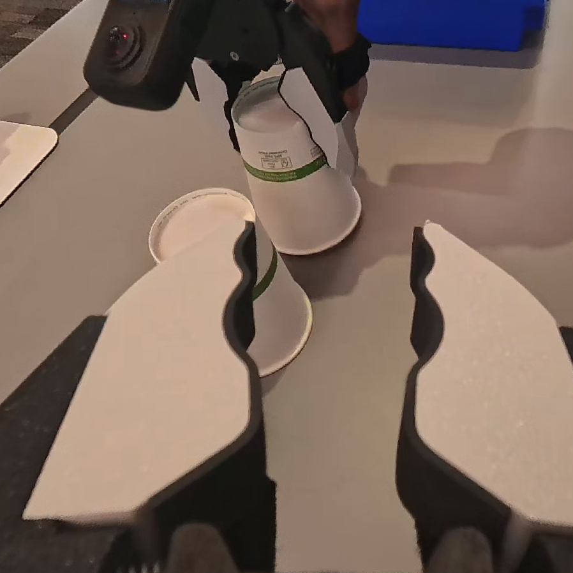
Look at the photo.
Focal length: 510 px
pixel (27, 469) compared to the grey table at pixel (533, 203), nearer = pixel (27, 469)
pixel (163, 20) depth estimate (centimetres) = 22
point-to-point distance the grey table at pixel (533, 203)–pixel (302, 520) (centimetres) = 29
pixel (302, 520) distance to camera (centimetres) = 30
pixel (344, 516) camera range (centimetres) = 30
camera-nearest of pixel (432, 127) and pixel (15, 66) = pixel (432, 127)
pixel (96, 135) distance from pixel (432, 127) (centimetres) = 35
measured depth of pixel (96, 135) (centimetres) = 56
